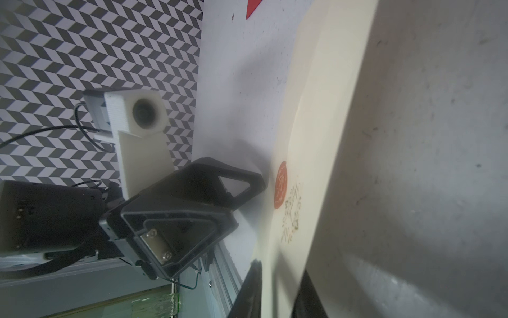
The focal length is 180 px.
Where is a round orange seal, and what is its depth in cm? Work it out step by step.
Location: (283, 188)
Edge pixels: (279, 207), (282, 161)
Span in the image = √((282 − 279)² + (207 − 161)²) = 46 px
Physical span ≈ 2.9 cm
Depth = focal length × physical span / span in the image = 180 × 2.9 / 46 = 11.3 cm
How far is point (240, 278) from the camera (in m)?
0.20
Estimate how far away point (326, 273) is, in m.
0.10
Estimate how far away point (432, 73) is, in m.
0.06
